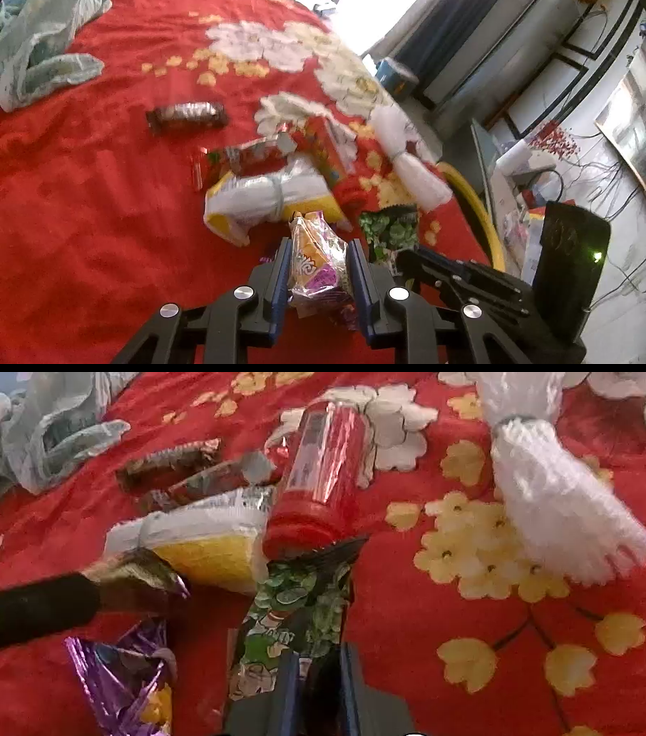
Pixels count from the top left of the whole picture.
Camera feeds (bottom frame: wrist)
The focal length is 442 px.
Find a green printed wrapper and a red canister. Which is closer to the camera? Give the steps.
Green printed wrapper: pixel (298, 603), depth ≈ 13.8 cm
Red canister: pixel (320, 476), depth ≈ 17.8 cm
Compare the depths: 13.8 < 17.8
Closer: green printed wrapper
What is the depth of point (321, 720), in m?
0.113
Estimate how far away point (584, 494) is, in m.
0.106
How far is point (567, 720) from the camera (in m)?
0.103
